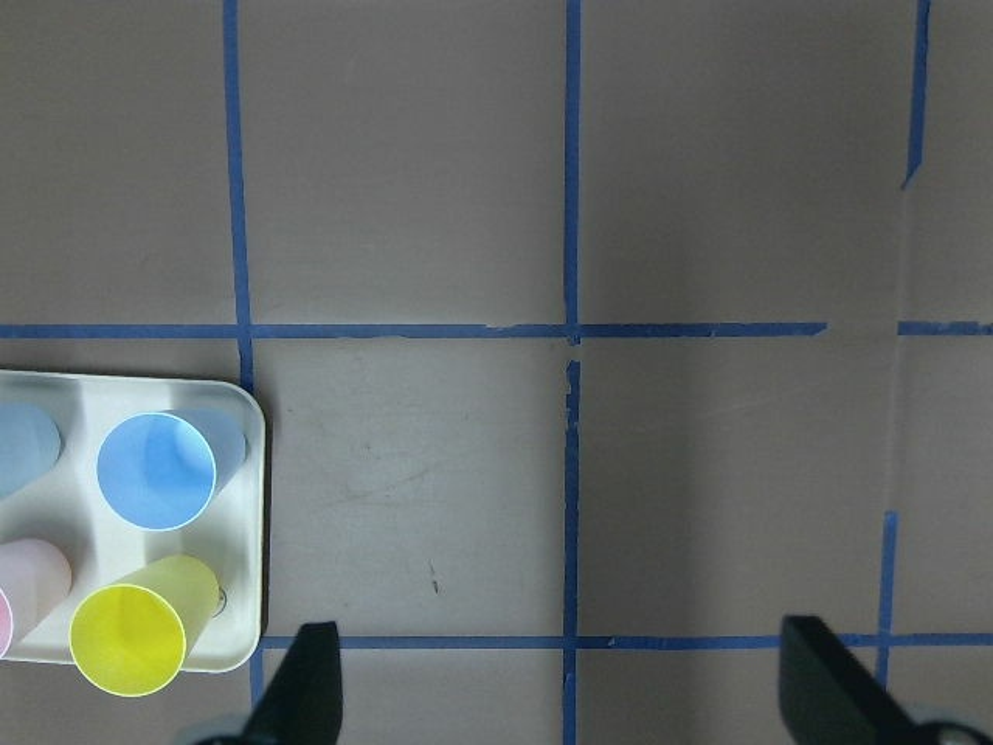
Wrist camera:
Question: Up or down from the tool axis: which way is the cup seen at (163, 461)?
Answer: Down

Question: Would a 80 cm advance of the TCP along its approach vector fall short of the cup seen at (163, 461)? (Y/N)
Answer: N

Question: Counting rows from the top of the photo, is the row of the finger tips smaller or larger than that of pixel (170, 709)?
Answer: Smaller

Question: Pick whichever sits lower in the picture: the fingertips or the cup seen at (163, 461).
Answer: The fingertips

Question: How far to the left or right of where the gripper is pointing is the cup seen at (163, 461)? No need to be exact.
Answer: Left by 25 cm

